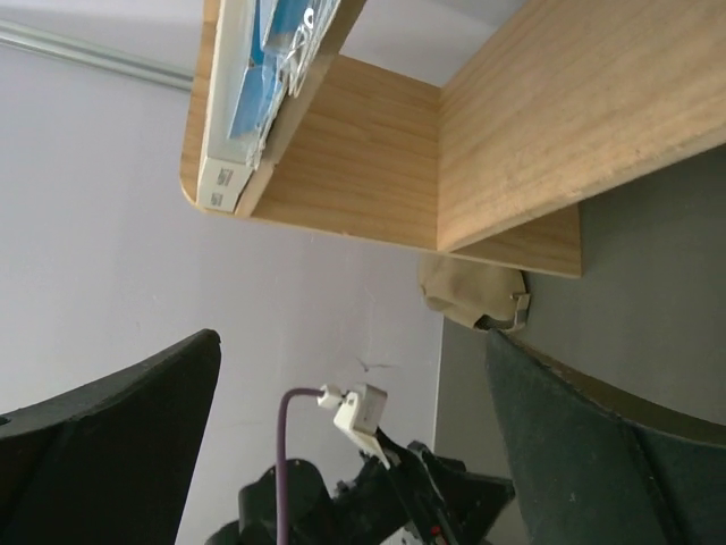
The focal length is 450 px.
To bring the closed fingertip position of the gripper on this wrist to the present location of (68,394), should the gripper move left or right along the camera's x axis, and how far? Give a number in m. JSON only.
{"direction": "left", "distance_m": 0.056}

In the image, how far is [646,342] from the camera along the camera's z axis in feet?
1.537

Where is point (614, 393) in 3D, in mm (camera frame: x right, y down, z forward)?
(52, 24, 91)

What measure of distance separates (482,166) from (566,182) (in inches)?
4.40

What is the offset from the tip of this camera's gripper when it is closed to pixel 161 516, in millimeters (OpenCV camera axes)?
(-44, 37, -44)

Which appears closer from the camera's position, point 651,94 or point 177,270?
point 651,94

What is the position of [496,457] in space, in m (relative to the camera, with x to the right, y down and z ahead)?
(0.198, 0.268, 0.656)

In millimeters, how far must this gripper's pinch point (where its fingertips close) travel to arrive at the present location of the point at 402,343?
762

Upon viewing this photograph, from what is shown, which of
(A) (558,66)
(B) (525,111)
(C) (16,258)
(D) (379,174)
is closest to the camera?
(A) (558,66)

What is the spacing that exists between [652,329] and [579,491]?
460 millimetres

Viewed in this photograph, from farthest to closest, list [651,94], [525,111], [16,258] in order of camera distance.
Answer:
1. [16,258]
2. [525,111]
3. [651,94]

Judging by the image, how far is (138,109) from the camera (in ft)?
2.417

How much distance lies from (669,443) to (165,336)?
77.6cm

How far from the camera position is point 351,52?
0.656m

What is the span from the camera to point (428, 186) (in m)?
0.487

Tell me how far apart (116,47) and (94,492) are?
811 millimetres

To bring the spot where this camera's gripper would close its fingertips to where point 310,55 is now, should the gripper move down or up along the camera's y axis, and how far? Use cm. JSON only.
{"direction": "up", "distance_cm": 10.6}

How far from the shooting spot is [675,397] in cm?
43.3

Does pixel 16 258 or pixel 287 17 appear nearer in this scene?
pixel 287 17

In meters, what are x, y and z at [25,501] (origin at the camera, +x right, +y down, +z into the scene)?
(-0.048, 0.032, 0.063)

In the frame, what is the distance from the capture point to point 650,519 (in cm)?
6.6

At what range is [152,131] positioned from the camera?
744 mm

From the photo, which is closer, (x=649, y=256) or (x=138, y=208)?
(x=649, y=256)

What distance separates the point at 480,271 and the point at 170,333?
1.678 feet

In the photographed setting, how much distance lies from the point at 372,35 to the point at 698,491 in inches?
26.37

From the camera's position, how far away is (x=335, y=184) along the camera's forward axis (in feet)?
1.459

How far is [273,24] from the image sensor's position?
0.193m
